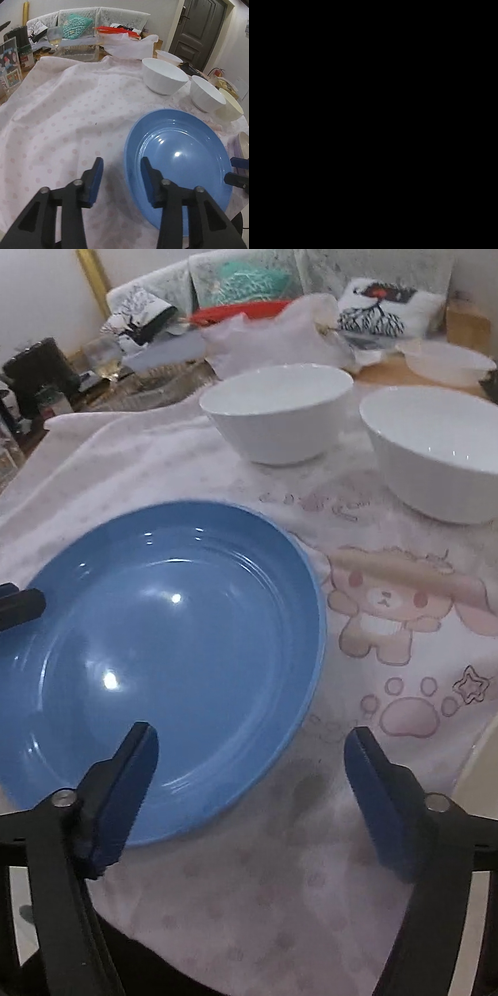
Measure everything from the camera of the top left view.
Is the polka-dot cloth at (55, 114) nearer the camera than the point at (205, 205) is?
No.

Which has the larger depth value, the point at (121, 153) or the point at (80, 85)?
point at (80, 85)

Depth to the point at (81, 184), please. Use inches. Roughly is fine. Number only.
3

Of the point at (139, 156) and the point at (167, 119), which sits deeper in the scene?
point at (167, 119)

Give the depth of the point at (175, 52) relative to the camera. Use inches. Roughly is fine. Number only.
65

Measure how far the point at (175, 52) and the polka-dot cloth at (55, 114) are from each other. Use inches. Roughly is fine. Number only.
86

